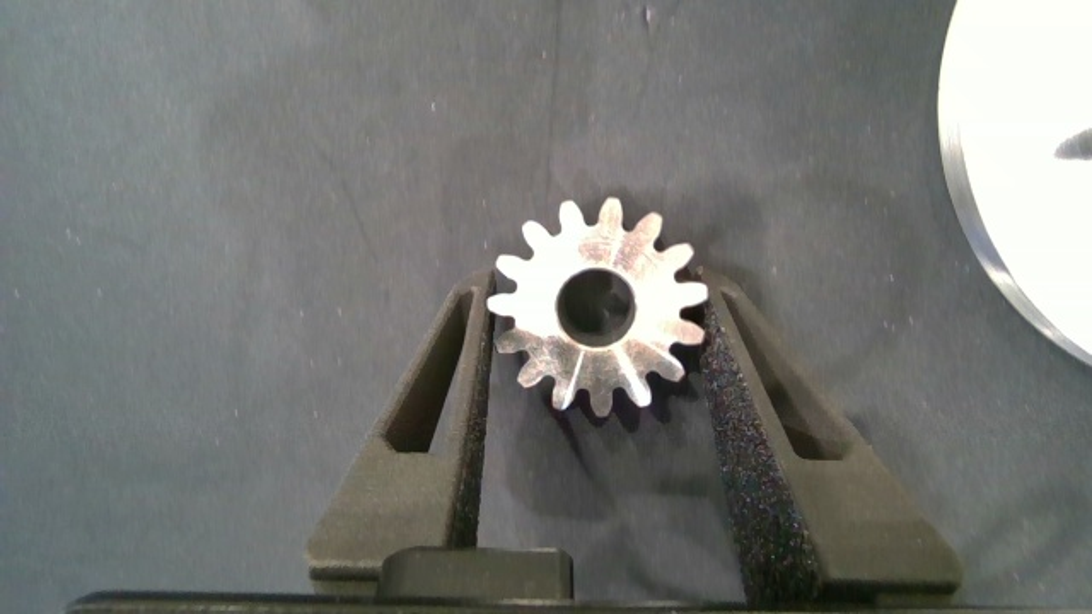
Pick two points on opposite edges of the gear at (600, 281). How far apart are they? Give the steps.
Real size ≈ 3.9 cm
Edges: (583, 388), (615, 198)
Apparent size = √((615 - 583)² + (388 - 198)²) = 193 px
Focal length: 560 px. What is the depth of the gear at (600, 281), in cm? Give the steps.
Depth = focal length × real size / apparent size = 560 × 3.9 / 193 = 11.3 cm
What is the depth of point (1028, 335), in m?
0.125
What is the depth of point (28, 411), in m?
0.147
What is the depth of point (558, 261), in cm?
11.2
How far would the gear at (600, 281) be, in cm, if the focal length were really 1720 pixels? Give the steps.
Depth = focal length × real size / apparent size = 1720 × 3.9 / 193 = 34.8 cm
